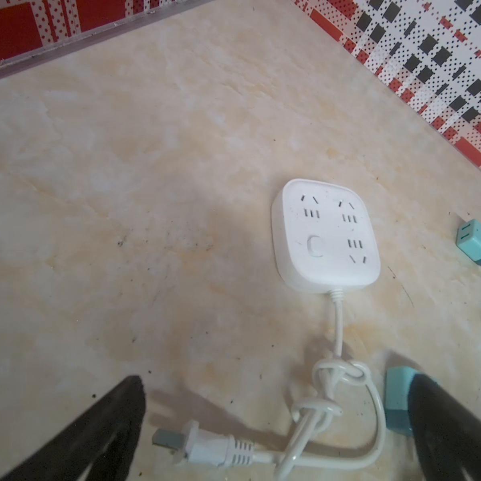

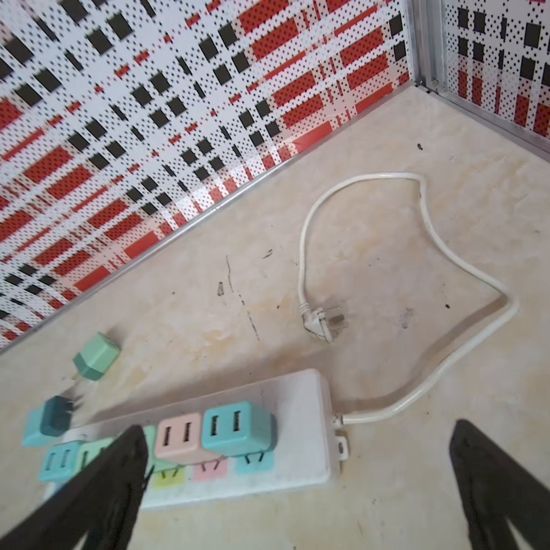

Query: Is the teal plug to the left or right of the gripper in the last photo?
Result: left
